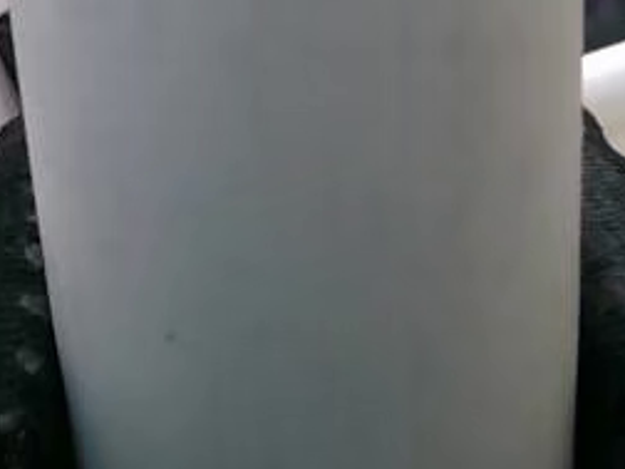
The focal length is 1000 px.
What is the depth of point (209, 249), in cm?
5.4
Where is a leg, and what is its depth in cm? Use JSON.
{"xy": [281, 16], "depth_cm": 5.5}
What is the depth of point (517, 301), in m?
0.056
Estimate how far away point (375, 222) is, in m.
0.053
